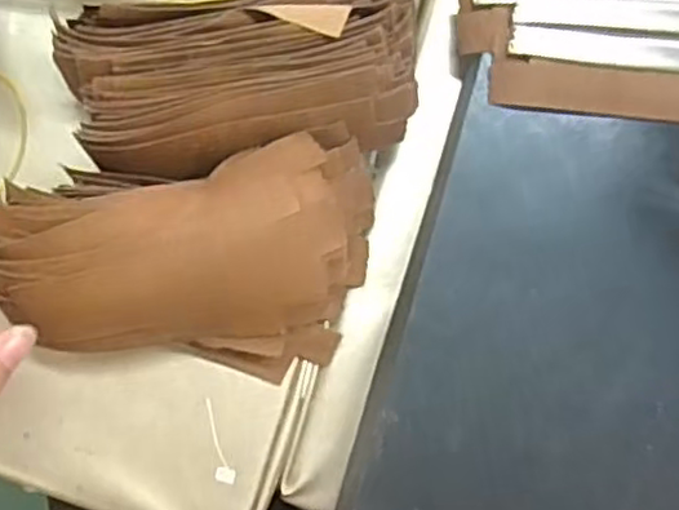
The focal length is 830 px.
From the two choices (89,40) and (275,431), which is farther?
(275,431)

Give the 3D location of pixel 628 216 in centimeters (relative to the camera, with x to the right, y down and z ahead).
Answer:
(11.2, -1.6, 33.5)

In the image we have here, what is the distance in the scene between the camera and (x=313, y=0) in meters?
0.31

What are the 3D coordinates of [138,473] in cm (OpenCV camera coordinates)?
(-8.4, 8.9, 34.2)

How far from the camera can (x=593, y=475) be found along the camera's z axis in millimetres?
333

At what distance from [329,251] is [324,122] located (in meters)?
0.05

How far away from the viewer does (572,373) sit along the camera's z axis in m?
0.33

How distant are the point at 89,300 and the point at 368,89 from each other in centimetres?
12.8

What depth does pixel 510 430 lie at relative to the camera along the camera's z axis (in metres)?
0.33

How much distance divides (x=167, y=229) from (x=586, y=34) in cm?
17.9

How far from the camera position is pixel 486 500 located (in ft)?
1.08

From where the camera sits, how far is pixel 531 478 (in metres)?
0.33

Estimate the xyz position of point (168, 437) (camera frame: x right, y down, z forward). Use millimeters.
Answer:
(-72, 75, 344)

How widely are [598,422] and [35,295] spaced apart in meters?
0.22

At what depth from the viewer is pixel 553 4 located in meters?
0.33

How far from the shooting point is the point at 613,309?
33.4cm

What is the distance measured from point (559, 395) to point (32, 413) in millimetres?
213

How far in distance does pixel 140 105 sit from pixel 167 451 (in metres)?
0.14

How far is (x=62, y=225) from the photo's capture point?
0.944 feet

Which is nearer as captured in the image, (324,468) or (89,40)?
(89,40)
